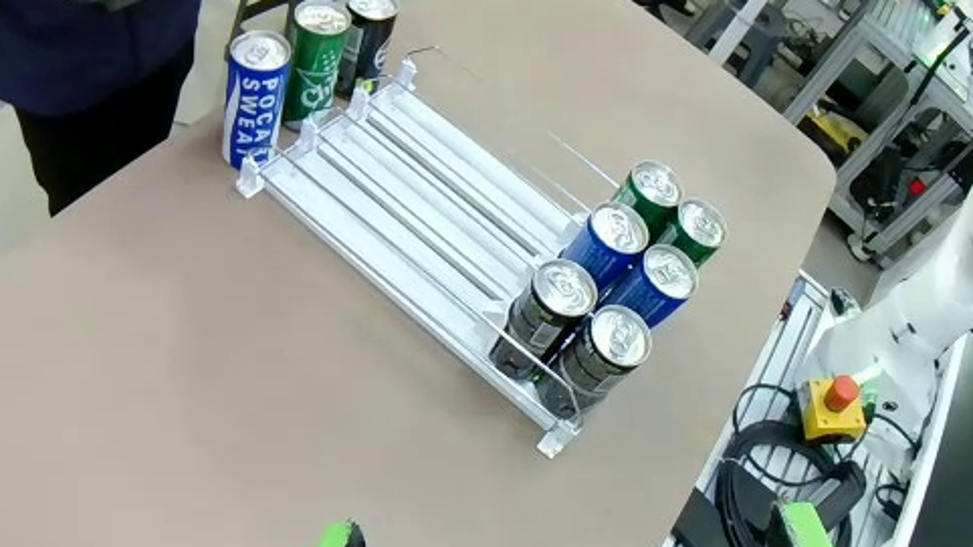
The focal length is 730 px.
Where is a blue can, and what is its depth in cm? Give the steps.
Position in the image: (610, 239)
Endpoints: (584, 267), (637, 212)
Size in the image = √((637 - 584)² + (267 - 212)²) = 76 px
Physical size ≈ 6.4 cm
Distance = focal length × physical size / size in the image = 730 × 6.4 / 76 = 61.5 cm
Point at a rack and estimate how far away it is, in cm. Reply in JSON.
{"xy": [449, 223], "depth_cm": 69.9}
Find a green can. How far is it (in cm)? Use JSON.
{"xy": [319, 31], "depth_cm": 59.6}
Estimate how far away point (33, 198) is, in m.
1.462
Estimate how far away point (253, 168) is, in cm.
62.7
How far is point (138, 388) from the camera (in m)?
0.520
